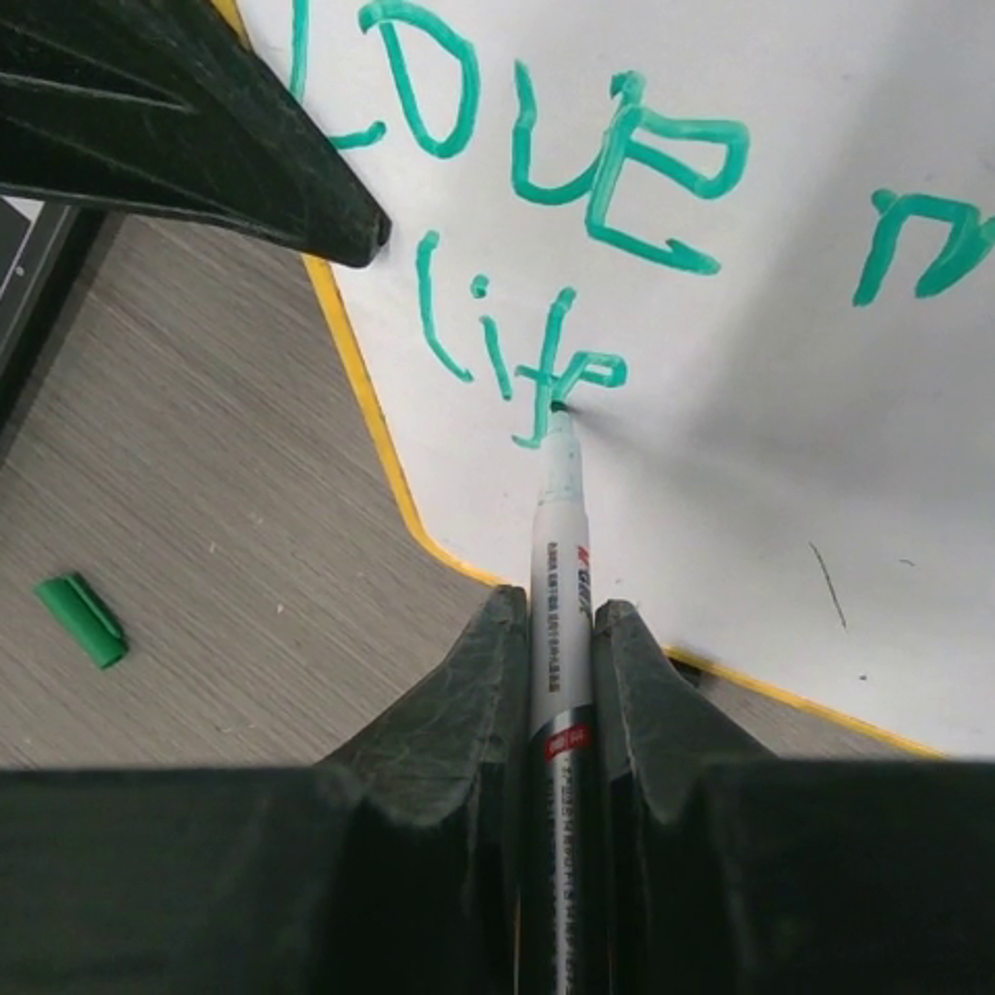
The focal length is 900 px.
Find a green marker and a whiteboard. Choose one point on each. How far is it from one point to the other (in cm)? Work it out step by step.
Green marker: at (79, 610), depth: about 34.3 cm
Whiteboard: at (977, 285), depth: about 12.0 cm
Gap across the image: about 25.7 cm
Depth gap = 34.3 - 12.0 = 22.3 cm
Distance = sqrt(gap across the image^2 + depth gap^2) = sqrt(25.7^2 + 22.3^2) = 34.0 cm
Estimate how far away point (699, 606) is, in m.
0.24
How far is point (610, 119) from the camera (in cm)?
12.2
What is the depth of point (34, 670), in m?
0.36
